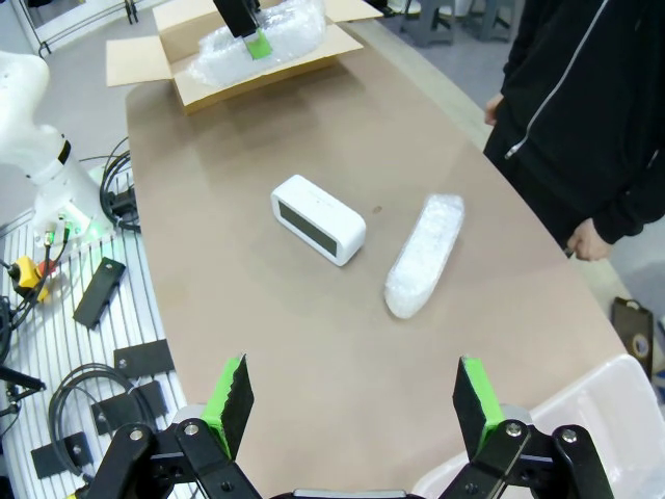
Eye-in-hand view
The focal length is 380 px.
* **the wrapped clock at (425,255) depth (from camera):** 44.2 centimeters
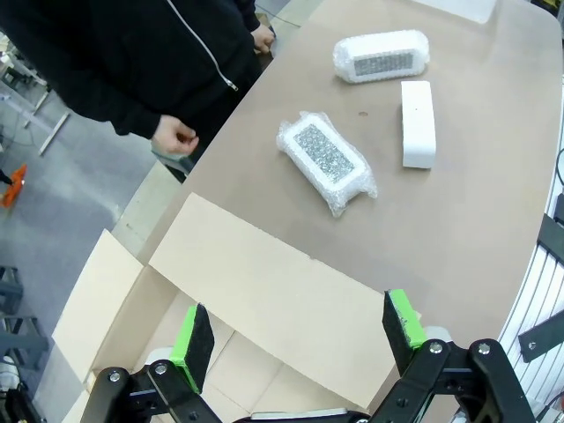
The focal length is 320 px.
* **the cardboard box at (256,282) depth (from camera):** 37.3 centimeters
